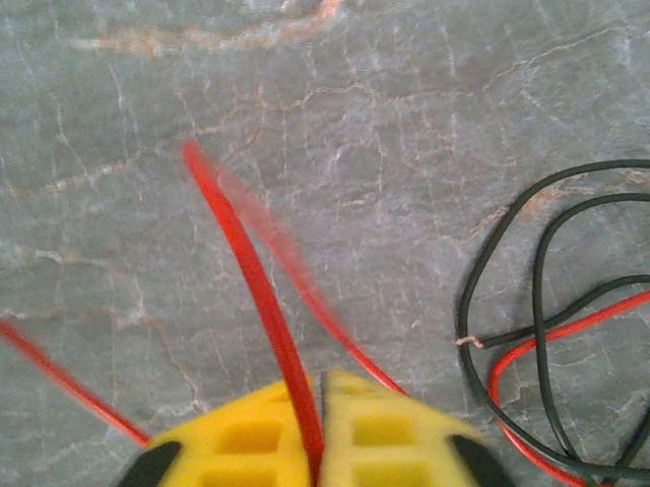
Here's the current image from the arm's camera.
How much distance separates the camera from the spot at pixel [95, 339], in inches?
5.3 in.
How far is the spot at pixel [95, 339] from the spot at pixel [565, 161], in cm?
18.9 cm.
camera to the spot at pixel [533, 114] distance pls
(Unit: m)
0.161 m.
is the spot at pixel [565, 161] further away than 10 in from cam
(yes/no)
No.
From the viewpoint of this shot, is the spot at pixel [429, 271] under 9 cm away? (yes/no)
No.
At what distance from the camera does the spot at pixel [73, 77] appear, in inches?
5.7 in.
